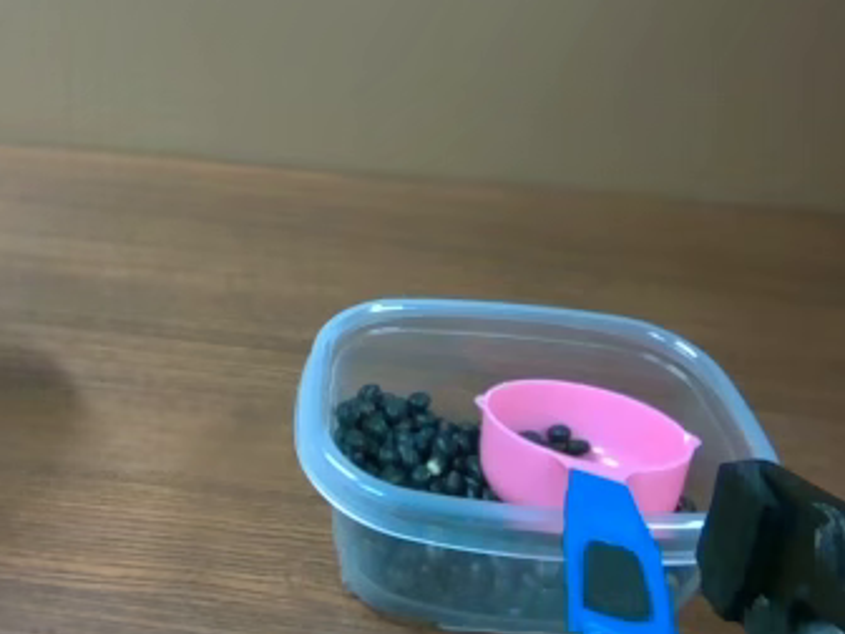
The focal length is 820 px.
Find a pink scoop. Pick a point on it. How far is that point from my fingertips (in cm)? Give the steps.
Where the fingertips would meet: at (331, 497), depth ≈ 9.5 cm
Pink scoop: at (574, 403), depth ≈ 32.6 cm
Forward = object depth - fingertip depth = 32.6 - 9.5 = 23.1 cm
Right of the fingertips ≈ 9.7 cm
Down from the fingertips ≈ 4.8 cm
Distance = sqrt(forward^2 + right^2 + down^2) = sqrt(23.1^2 + 9.7^2 + 4.8^2) = 25.5 cm
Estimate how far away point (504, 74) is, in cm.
60.2
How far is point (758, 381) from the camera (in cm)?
43.0
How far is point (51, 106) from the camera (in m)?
0.628
